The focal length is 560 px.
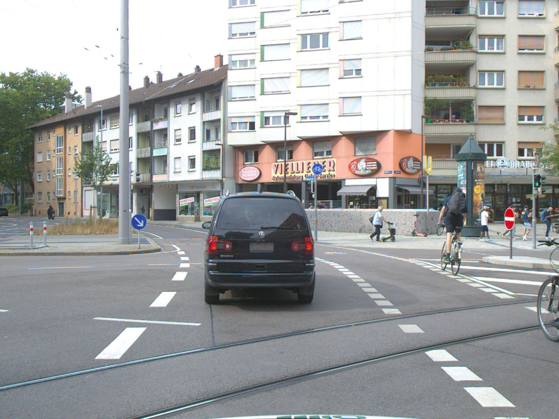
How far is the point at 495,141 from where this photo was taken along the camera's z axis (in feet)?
150

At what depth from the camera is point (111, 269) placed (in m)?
13.2

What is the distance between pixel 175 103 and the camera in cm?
5977

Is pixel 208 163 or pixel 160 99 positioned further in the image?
pixel 160 99

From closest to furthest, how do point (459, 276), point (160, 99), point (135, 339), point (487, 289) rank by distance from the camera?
1. point (135, 339)
2. point (487, 289)
3. point (459, 276)
4. point (160, 99)

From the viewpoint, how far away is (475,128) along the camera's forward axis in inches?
1765

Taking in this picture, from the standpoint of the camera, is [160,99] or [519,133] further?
[160,99]

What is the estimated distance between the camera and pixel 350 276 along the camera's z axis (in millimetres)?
12456

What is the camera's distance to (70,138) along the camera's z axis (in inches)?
3043

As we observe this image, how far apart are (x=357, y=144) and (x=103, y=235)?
21790mm

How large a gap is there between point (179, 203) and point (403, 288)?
50.2 m

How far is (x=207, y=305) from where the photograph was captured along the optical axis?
28.1ft

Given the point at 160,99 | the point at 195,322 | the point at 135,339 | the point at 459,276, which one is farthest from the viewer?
the point at 160,99

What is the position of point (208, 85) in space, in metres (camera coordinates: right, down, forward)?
(-6.80, -11.33, 54.30)

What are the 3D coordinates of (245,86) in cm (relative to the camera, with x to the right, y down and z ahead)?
(-318, -1080, 5202)

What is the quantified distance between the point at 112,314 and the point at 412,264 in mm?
9250

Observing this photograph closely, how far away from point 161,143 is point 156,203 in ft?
21.4

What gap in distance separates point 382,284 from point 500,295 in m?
2.25

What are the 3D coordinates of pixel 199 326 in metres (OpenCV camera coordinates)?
(-1.03, 1.44, 7.29)

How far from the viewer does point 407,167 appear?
42.8 metres

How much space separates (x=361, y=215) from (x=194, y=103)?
93.1 feet

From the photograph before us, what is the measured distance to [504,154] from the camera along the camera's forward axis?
1797 inches

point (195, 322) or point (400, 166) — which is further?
point (400, 166)
